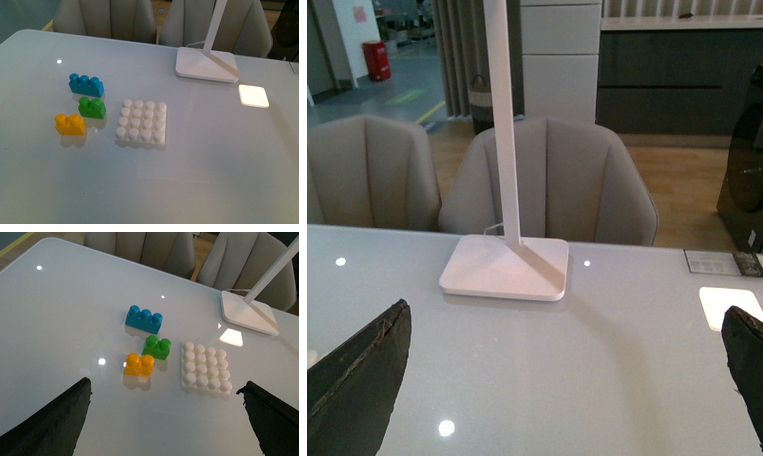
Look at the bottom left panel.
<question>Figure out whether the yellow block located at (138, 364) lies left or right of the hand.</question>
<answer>left</answer>
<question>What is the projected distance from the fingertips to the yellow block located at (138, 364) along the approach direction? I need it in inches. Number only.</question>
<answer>9.9</answer>
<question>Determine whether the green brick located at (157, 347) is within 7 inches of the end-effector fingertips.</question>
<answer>No</answer>
